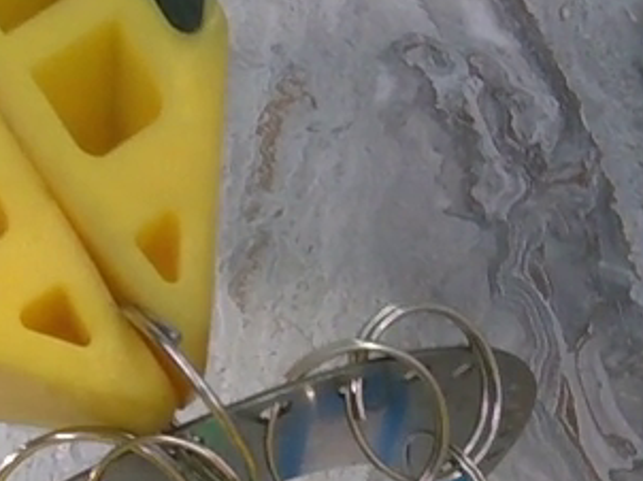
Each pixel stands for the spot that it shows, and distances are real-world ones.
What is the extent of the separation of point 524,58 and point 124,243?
0.333 m

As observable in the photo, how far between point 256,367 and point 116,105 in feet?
0.646

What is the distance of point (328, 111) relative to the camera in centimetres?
35.0

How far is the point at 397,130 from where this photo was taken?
347 millimetres

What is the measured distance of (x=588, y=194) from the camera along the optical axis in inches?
13.34

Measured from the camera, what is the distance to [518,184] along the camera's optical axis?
0.338 meters

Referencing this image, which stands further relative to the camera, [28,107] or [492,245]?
[492,245]

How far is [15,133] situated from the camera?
0.239 feet

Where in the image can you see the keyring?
(305, 416)

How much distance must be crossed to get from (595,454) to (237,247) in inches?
5.40

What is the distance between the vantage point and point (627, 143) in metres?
0.358

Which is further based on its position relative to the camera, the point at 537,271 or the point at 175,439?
the point at 537,271

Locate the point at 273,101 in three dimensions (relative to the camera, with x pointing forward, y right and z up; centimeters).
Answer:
(34.9, -2.0, 5.6)

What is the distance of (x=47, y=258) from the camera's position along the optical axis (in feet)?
0.236

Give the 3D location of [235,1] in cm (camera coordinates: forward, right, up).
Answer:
(38.5, -4.0, 10.7)

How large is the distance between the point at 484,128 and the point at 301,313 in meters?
0.118

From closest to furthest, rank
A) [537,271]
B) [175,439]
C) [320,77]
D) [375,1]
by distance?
[175,439] → [537,271] → [320,77] → [375,1]

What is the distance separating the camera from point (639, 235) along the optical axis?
12.96 inches
